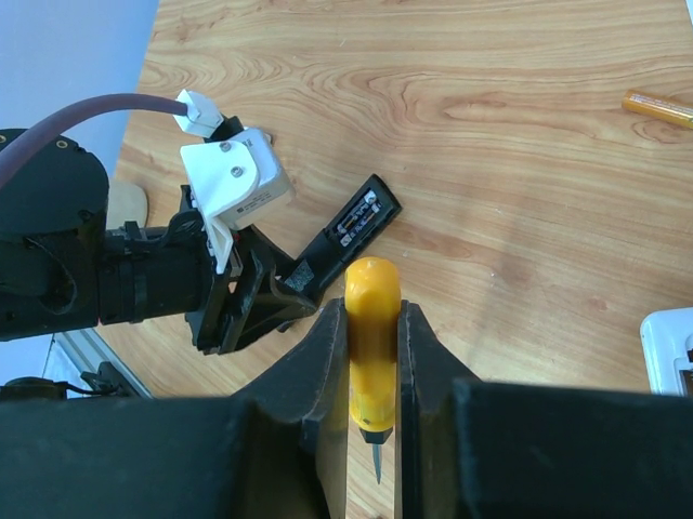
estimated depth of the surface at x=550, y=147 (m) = 0.271
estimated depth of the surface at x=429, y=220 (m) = 0.323
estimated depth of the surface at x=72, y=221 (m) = 0.197
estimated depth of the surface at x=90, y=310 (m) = 0.261
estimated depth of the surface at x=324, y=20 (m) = 0.429
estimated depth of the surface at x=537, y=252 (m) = 0.269
